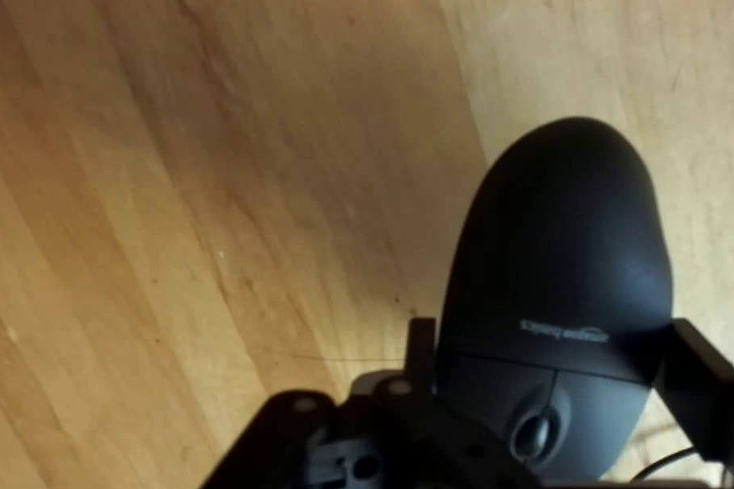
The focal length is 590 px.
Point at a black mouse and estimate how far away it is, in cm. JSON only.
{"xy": [555, 319], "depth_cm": 14.5}
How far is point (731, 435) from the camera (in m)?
0.12
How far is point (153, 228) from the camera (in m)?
0.22
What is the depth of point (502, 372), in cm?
15.1
